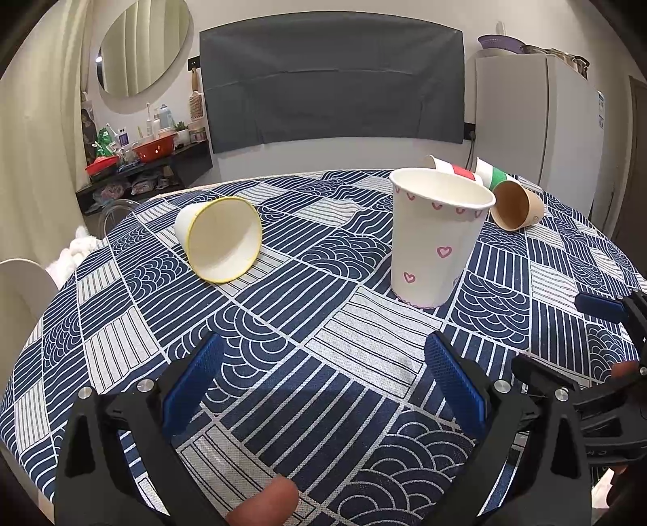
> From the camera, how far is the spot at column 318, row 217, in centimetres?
It's about 31.5 centimetres away.
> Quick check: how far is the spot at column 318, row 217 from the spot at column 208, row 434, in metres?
Roughly 0.267 metres.
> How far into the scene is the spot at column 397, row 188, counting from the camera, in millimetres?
141 millimetres or so.
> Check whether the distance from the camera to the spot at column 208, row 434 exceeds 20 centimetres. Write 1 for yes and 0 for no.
0
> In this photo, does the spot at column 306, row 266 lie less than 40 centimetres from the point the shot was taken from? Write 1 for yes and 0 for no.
1
